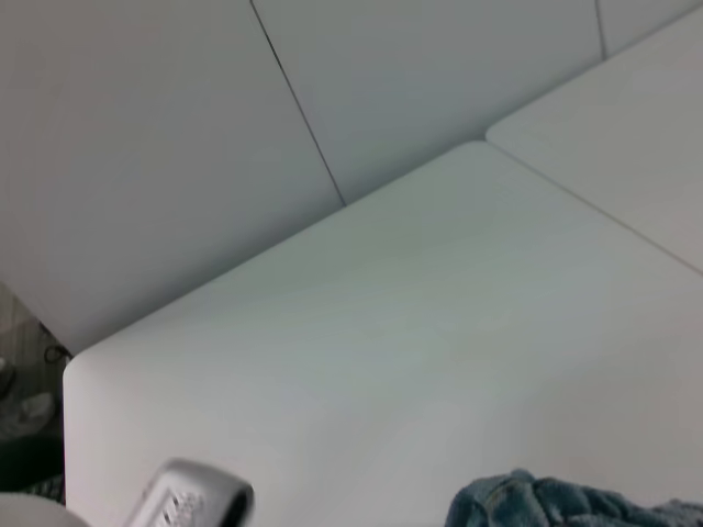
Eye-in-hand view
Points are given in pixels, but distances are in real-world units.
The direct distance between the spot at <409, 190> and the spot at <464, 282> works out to 7.9 in.
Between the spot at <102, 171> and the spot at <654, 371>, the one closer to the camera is the spot at <654, 371>.
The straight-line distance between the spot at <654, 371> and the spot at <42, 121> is 23.7 in.
